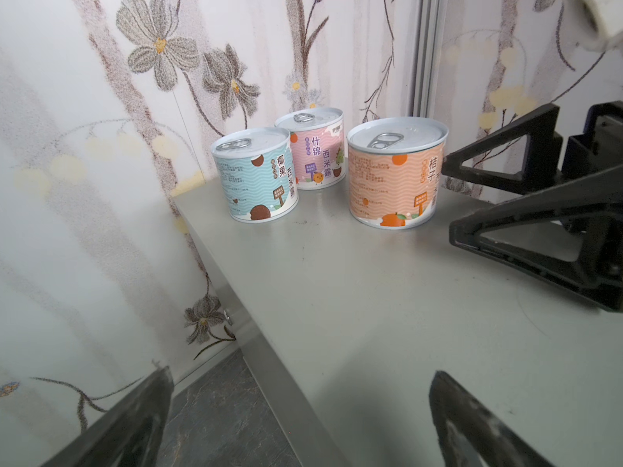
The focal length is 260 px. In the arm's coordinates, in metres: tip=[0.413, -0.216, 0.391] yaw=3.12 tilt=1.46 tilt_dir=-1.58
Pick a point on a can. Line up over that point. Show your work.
Can: pixel (395, 146)
Going straight down, the gripper lands at: (308, 426)
Gap right in the image ≈ 0.076 m
Gap up in the image ≈ 0.133 m
Image right, in the arm's axes = (cos(yaw), sin(yaw)) = (cos(3.12), sin(3.12)) = (-1.000, 0.022)
Image up, in the arm's axes = (-sin(yaw), cos(yaw)) = (-0.022, -1.000)
Move = gap right · image right + gap up · image up = 0.076 · (-1.000, 0.022) + 0.133 · (-0.022, -1.000) = (-0.079, -0.131) m
Target = tip + move = (0.413, -0.216) + (-0.079, -0.131) = (0.334, -0.347) m
Length of the move = √((-0.079)² + (-0.131)²) = 0.153 m
Lined up to begin with (within 0.02 m)? 0.153 ≥ 0.02, so no
